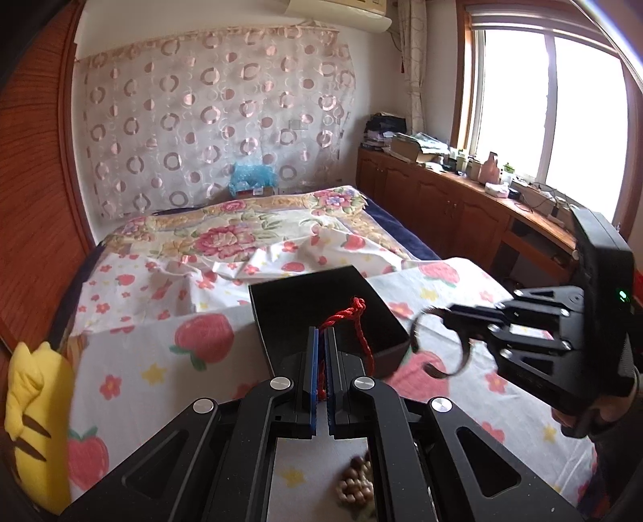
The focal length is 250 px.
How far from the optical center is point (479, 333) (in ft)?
0.512

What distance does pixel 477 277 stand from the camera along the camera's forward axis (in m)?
0.391

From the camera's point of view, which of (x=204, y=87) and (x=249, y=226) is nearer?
(x=249, y=226)

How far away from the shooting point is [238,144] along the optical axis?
168.0 centimetres

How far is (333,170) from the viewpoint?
6.817ft

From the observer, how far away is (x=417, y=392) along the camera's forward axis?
22.1 cm

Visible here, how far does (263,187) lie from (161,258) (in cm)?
113.9

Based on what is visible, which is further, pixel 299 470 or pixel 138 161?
pixel 138 161

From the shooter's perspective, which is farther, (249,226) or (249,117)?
(249,117)

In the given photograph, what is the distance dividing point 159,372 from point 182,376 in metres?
0.031

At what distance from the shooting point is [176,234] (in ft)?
3.323

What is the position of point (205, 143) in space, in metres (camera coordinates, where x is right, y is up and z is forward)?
(-0.878, 0.984, 1.547)

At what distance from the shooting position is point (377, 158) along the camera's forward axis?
1873 millimetres

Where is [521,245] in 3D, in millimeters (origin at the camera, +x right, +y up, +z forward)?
(1022, 142, 951)

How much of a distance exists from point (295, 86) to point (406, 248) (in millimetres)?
1562

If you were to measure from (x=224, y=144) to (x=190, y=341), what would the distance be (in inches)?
72.49

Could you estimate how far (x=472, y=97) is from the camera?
1.295 meters

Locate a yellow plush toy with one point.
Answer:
(36, 421)
